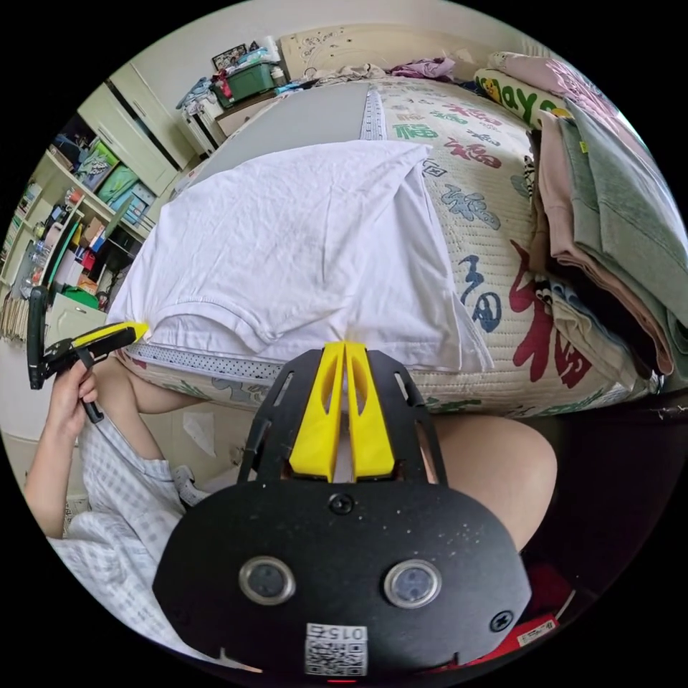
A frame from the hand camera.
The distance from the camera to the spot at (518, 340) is 8.1 inches.
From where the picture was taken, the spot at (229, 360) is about 10.0 inches away.
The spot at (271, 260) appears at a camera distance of 9.5 inches.
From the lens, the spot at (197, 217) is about 11.9 inches away.
